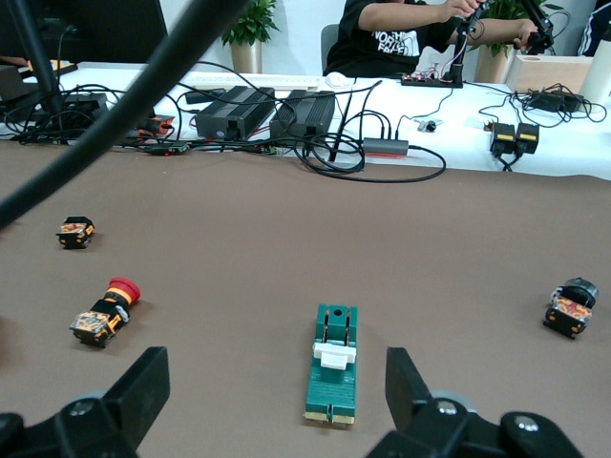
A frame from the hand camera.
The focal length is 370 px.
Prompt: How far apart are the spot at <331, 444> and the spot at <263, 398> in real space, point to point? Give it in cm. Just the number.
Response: 7.7

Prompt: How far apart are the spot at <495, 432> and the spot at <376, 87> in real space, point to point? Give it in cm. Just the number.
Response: 125.9

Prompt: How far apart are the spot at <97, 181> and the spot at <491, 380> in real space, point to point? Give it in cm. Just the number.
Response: 71.5

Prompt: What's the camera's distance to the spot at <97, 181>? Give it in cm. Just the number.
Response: 70.0

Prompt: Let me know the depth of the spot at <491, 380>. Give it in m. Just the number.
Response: 0.365

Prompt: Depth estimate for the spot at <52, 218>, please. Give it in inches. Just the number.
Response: 23.8

